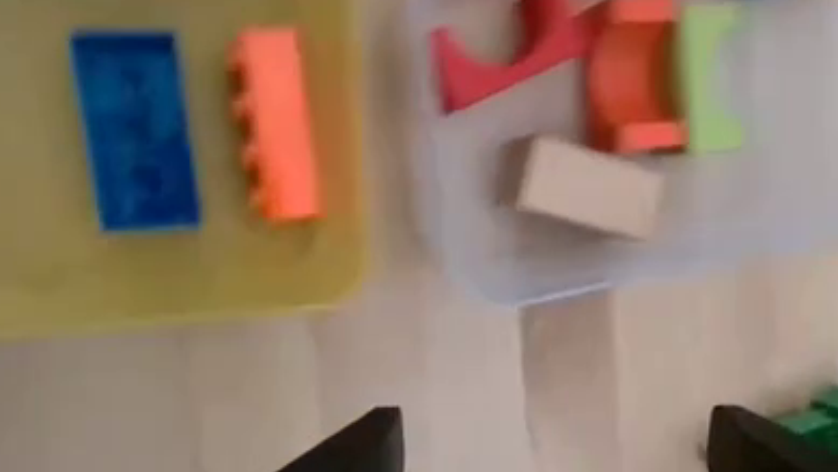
### Keeping the orange block at pixel (274,121) where it is, which way must the blue block at pixel (136,126) be moved to reach it, right or left?
Right.

### relative to the yellow tray at pixel (70,261), is the orange block at pixel (274,121) left or right in the picture?
Right.

### Would the gripper fingertips undershoot the blue block at pixel (136,126) given a forward move of 80mm? Answer yes or no.
Yes.

